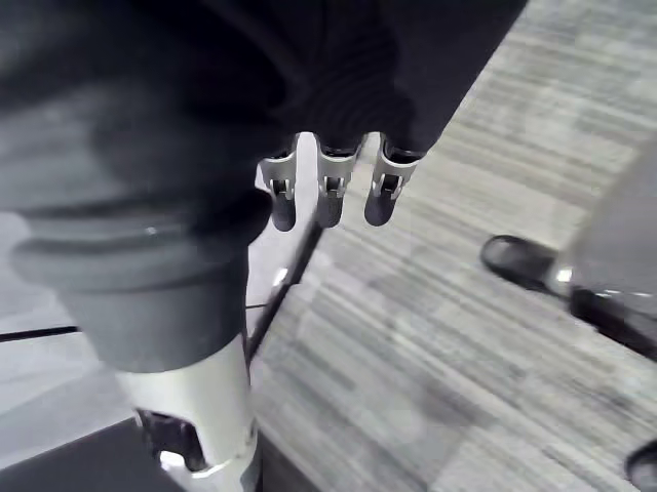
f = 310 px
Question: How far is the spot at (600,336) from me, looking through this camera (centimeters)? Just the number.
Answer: 46.6

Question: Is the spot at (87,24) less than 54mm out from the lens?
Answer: yes

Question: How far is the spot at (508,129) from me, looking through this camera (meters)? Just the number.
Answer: 0.521

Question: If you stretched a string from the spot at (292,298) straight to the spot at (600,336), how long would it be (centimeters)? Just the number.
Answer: 55.0

